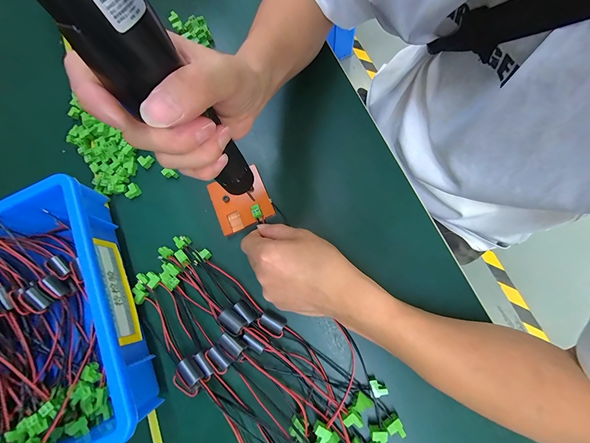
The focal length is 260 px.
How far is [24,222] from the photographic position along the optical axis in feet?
1.071

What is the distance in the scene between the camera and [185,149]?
0.170 metres

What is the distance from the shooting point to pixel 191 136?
16.5 centimetres

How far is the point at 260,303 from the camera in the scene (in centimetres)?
31.3

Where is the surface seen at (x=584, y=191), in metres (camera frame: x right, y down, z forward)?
(0.204, -0.021, 0.184)

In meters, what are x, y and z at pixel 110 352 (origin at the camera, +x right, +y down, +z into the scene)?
(-0.182, 0.129, 0.255)

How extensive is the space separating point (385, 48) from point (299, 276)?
1.397 m

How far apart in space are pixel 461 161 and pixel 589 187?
0.098m

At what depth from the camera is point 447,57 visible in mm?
274

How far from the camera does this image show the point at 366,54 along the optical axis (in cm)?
124.9

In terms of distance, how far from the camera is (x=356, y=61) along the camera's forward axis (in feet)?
4.164

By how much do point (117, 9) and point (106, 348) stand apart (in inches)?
11.09

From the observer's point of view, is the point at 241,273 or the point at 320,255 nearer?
the point at 320,255

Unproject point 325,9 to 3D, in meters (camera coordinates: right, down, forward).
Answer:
(0.037, -0.256, 0.315)

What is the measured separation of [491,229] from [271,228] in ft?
1.141

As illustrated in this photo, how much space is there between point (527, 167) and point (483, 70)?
9.4cm

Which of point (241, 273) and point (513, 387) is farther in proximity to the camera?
point (241, 273)

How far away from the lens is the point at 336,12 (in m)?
0.323

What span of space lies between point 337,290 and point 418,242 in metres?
0.132

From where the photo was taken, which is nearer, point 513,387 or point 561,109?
point 561,109

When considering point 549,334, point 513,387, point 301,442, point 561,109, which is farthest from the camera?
point 549,334

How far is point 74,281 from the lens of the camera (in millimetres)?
324

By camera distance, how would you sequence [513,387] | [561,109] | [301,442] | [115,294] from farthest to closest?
[115,294]
[301,442]
[513,387]
[561,109]
